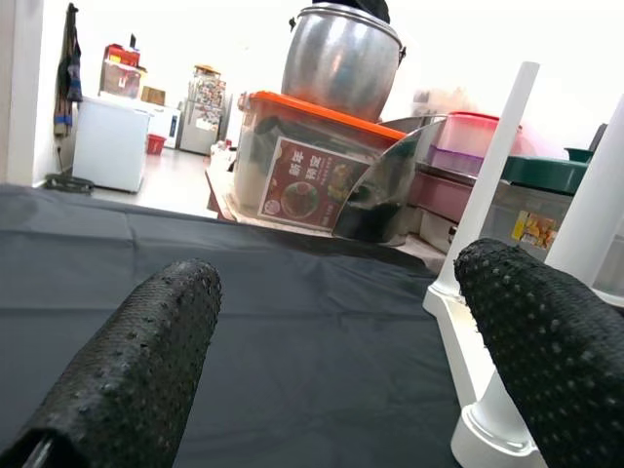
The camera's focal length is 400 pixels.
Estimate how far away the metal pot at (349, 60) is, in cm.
101.5
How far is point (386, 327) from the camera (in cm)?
53.9
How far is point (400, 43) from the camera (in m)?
1.02
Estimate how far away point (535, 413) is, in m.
0.07
